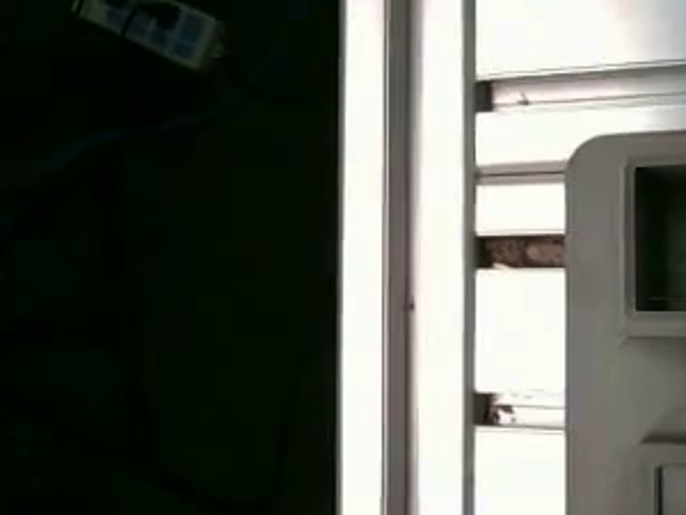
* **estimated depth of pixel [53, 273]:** 131.9 centimeters.
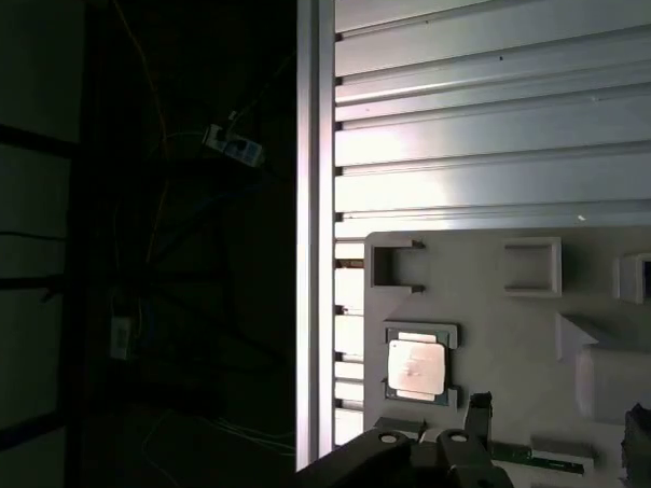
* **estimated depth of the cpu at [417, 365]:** 30.7 centimeters.
